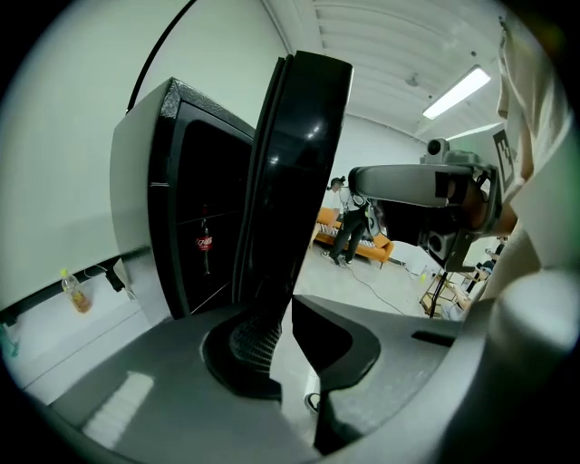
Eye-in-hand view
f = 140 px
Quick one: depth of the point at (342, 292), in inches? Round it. roughly 57 in
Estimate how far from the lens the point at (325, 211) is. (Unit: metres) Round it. roughly 2.64 m
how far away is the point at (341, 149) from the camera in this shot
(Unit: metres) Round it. roughly 2.44 m
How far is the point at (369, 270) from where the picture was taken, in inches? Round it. roughly 80 in
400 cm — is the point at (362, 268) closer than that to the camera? yes
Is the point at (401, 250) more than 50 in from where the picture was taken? yes
